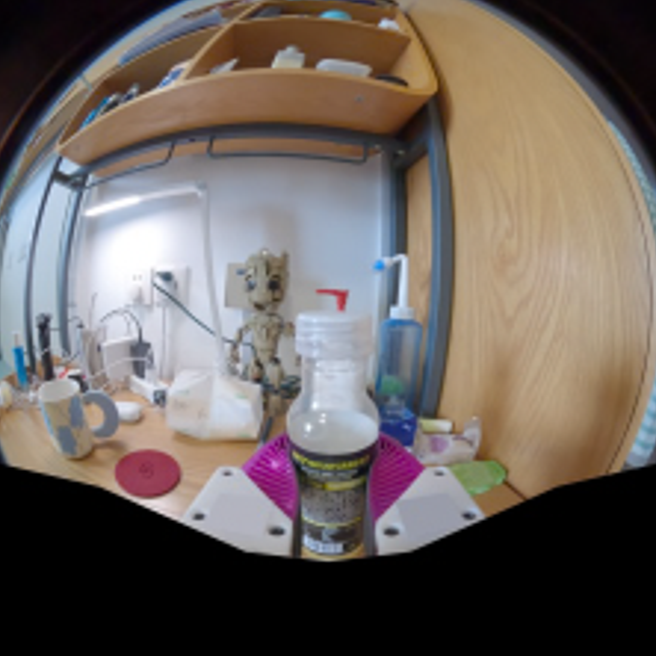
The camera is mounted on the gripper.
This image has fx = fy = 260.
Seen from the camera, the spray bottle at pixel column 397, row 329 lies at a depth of 15.3 inches.
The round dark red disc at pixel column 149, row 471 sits 7.8 inches from the camera.
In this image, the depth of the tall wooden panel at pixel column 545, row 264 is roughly 7.2 inches.
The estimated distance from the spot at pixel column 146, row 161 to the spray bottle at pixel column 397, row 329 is 25.9 inches.
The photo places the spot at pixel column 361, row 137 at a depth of 14.8 inches.
